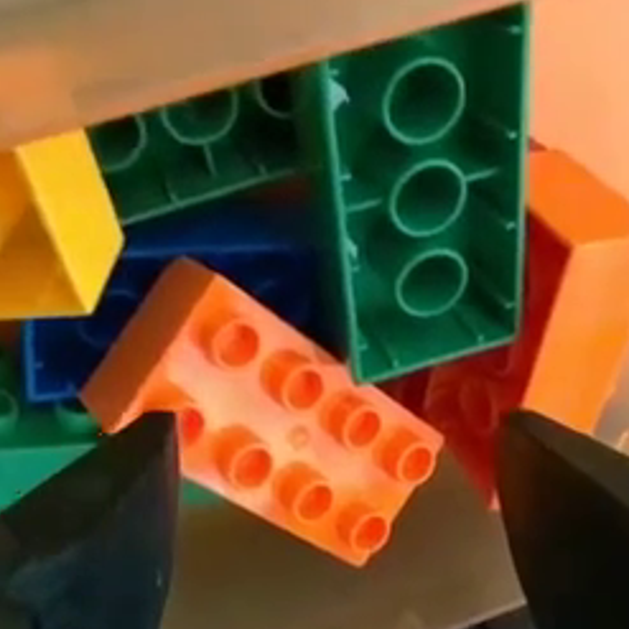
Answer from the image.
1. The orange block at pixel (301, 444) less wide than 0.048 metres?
yes
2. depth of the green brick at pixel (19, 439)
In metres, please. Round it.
roughly 0.15 metres
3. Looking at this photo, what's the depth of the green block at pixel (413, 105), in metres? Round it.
roughly 0.13 metres
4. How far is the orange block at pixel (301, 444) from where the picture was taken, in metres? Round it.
roughly 0.15 metres
